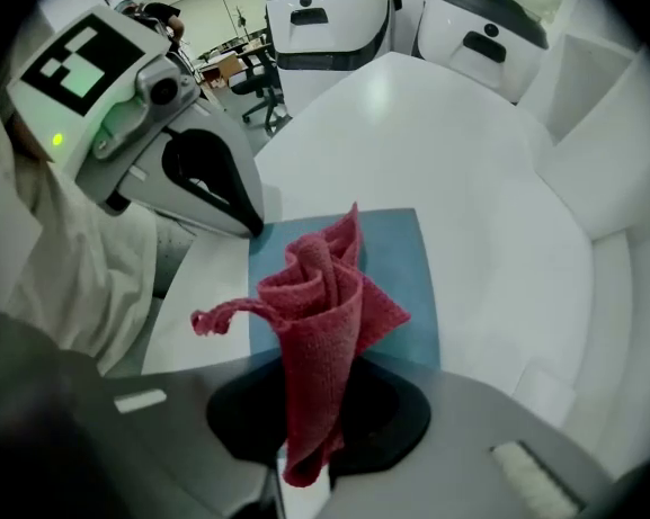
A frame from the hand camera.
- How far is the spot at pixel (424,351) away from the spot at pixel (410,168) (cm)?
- Somewhere around 17.8 cm.
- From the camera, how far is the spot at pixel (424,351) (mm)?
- Around 111 mm.
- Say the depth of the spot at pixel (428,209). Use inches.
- Depth: 5.8 in.
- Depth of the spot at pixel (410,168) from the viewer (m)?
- About 0.163 m.
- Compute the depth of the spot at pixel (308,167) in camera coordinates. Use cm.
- 17.2 cm, roughly.
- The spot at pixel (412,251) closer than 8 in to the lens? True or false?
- true
